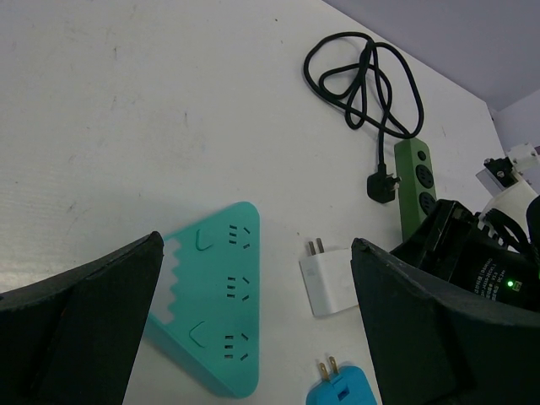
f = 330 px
For the green power strip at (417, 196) to switch to the other side of the gripper, must it move left or right in the camera's view? Return JSON. Answer: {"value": "left"}
If the frame stays fixed, which way must the picture move to put the green power strip in the centre, right or left? Return JSON. Answer: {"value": "left"}
Suppose the white charger slid a tiny bit right within the picture. Would its on-screen distance from the teal triangular socket grow? Return JSON. Answer: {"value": "yes"}
Turn the picture a quarter turn counterclockwise: would the teal triangular socket be above or below the white charger? Return JSON. Answer: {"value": "below"}
If a printer prints this photo starting from its bottom edge, which of the plug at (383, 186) or the white charger gets printed first? Return JSON. Answer: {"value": "the white charger"}
First claim: the teal triangular socket is closer to the camera than the plug. Second claim: the plug is closer to the camera than the teal triangular socket. Which should be rejected, the first claim or the second claim? Return JSON. Answer: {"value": "the second claim"}
